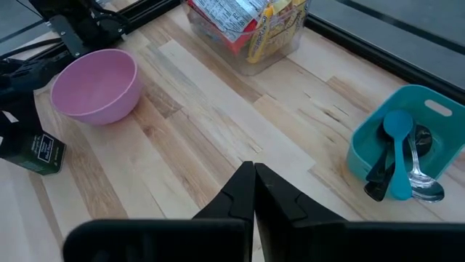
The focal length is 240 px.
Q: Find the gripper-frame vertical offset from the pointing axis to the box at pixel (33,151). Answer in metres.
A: 0.096 m down
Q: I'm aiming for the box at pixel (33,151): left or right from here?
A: left
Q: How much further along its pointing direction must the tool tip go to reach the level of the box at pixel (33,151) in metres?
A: 0.225 m
